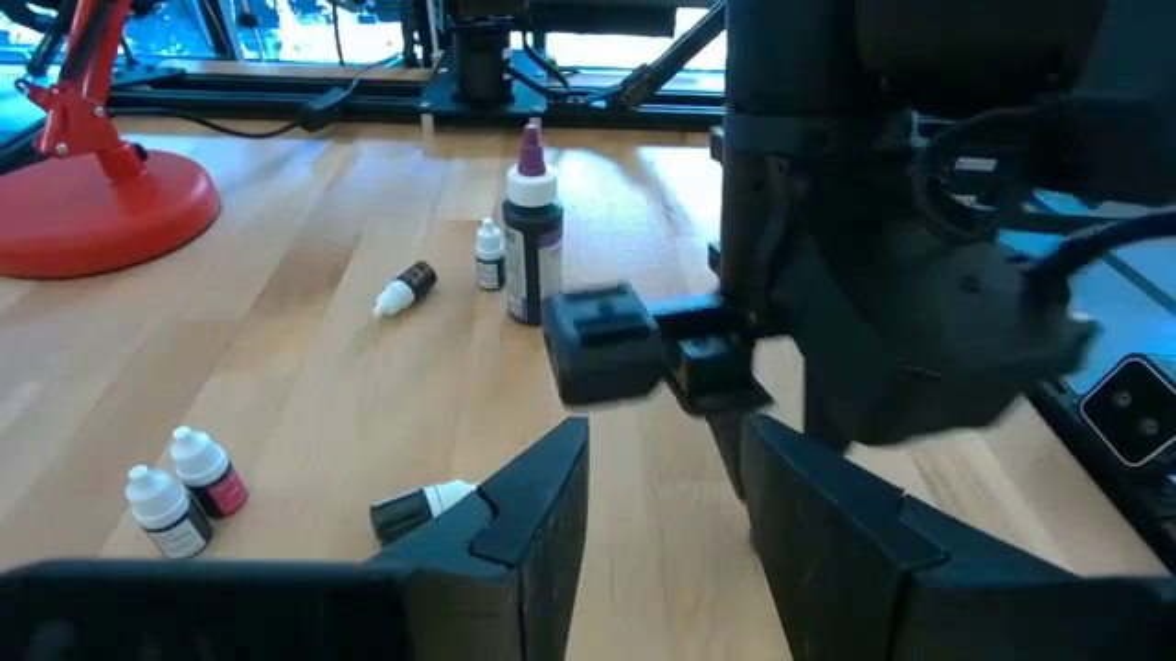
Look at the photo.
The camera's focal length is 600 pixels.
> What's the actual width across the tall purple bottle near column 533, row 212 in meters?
0.032
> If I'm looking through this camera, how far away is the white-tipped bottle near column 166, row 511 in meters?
0.228
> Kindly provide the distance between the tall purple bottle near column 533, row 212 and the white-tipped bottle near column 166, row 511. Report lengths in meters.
0.213
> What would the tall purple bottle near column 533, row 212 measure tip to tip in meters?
0.117
